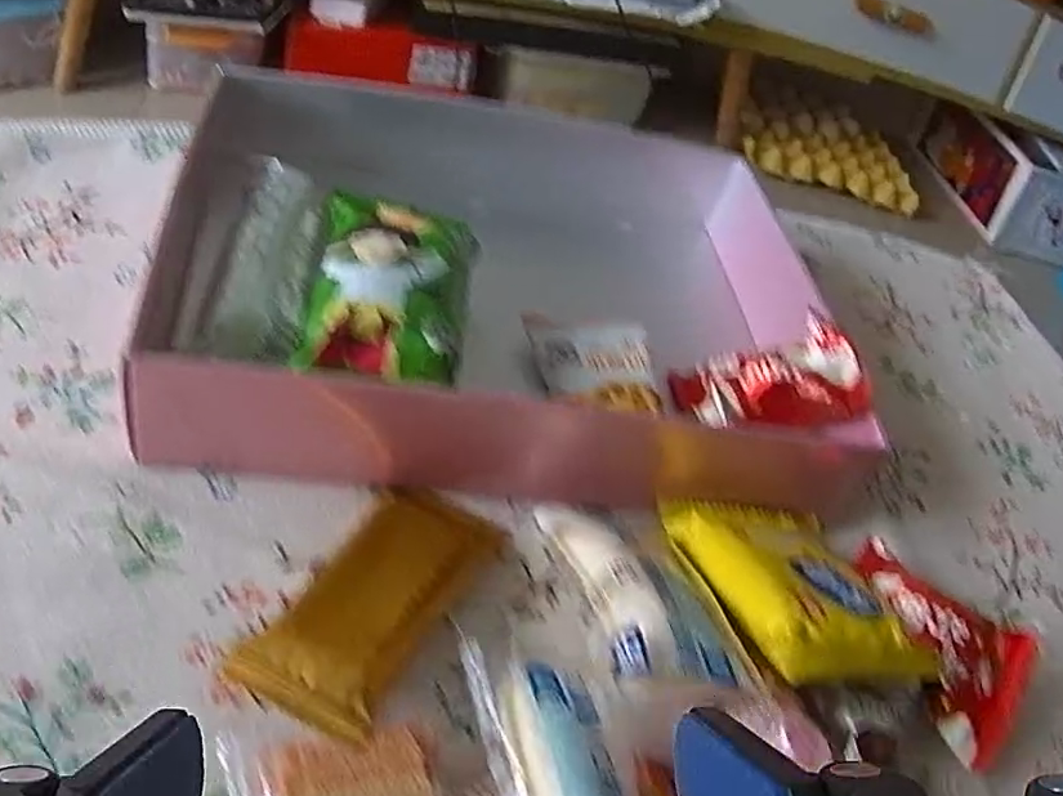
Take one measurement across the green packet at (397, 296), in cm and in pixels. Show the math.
Physical span ≈ 4.9 cm
Endpoints: (316, 278), (464, 311)
Span in the image = √((464 − 316)² + (311 − 278)²) = 152 px
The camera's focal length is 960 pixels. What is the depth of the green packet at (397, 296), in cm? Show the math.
Distance from the camera = focal length × physical span / span in the image = 960 × 4.9 / 152 = 30.9 cm
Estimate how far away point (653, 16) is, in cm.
98.9
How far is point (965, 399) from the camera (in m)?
0.409
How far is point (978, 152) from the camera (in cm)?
126.4
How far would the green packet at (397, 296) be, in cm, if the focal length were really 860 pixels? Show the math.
Distance from the camera = focal length × physical span / span in the image = 860 × 4.9 / 152 = 27.7 cm
